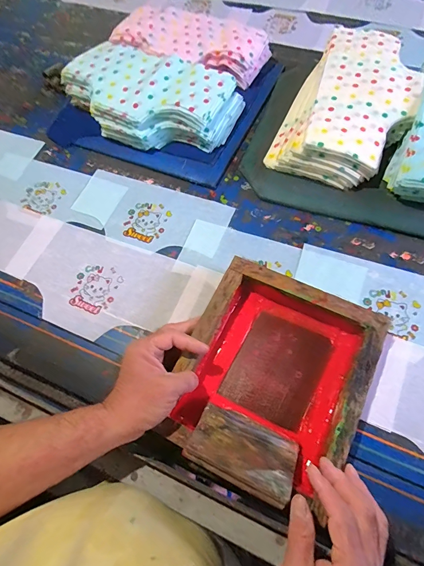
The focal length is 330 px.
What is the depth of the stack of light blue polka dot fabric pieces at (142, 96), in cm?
63.7
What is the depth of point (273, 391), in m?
0.39
